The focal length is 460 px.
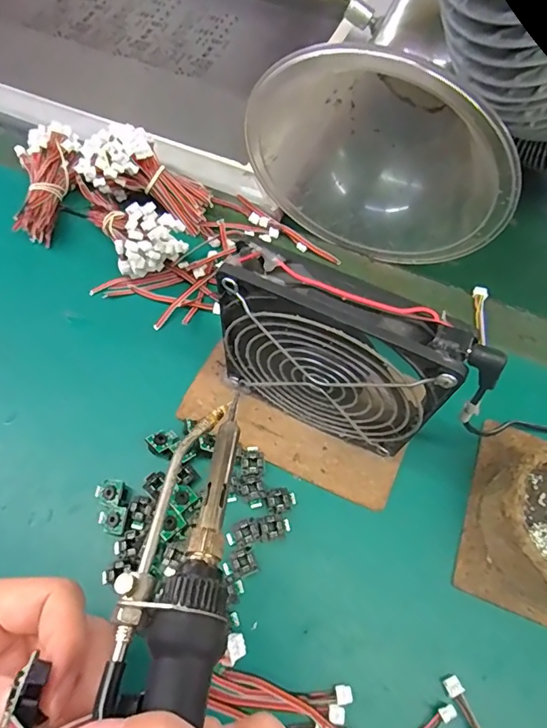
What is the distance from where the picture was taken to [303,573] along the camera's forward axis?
26.6 centimetres

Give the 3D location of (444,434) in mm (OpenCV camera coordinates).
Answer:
(112, 46, 304)

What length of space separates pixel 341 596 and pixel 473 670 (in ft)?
0.251

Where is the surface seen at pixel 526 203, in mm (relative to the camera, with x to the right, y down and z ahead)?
(231, -146, 423)

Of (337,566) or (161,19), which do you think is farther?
(161,19)

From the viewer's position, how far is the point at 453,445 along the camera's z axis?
0.990ft

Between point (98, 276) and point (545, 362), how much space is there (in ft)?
1.109

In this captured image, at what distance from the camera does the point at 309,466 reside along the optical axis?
0.293m

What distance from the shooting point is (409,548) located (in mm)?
273

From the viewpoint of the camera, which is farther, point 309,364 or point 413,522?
point 413,522

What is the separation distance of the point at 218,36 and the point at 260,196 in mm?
271

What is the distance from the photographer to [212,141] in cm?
46.8

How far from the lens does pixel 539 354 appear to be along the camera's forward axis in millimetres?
342

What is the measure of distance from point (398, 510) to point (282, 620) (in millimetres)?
93

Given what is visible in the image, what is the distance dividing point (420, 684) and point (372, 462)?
118mm

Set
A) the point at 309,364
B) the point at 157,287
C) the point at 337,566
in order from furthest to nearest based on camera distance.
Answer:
the point at 157,287 → the point at 337,566 → the point at 309,364

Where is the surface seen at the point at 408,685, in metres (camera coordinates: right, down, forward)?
(0.070, 0.166, 0.240)

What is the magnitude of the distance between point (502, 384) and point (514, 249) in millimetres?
143

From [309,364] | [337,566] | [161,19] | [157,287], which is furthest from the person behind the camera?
[161,19]

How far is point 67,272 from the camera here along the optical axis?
358 mm

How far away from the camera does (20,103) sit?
1.460 ft

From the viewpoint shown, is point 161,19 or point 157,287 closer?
point 157,287

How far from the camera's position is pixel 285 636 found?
0.821 feet
